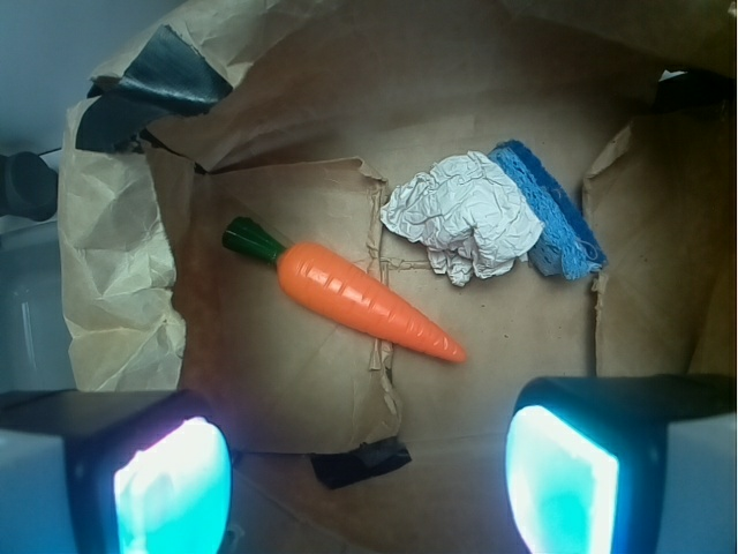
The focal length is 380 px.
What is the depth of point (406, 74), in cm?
17.3
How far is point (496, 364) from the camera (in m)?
0.191
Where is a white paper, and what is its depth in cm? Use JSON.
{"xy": [460, 216], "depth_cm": 15.0}
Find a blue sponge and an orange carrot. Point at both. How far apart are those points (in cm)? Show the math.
Blue sponge: at (555, 210), depth ≈ 16.1 cm
Orange carrot: at (364, 301), depth ≈ 17.2 cm
Offset across the image ≈ 9.1 cm
Depth offset = 17.2 - 16.1 = 1.1 cm
Straight-line distance = √(offset across the image² + depth offset²) = √(9.1² + 1.1²) = 9.2 cm
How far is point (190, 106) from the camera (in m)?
0.096
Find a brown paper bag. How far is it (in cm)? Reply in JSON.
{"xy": [290, 381], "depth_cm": 19.9}
